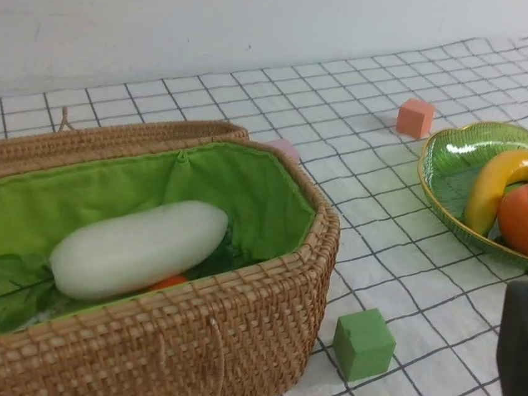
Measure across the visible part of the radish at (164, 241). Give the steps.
Real size ≈ 13.0 cm
Edges: (53, 274), (227, 224)
Apparent size = sqrt((227 - 53)^2 + (274 - 224)^2) = 181 px
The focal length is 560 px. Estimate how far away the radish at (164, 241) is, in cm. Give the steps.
Depth = focal length * real size / apparent size = 560 * 13.0 / 181 = 40.2 cm
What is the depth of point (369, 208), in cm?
63.0
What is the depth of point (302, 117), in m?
0.790
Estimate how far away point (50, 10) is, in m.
0.696
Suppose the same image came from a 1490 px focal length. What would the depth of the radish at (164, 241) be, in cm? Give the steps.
Depth = focal length * real size / apparent size = 1490 * 13.0 / 181 = 107.0 cm
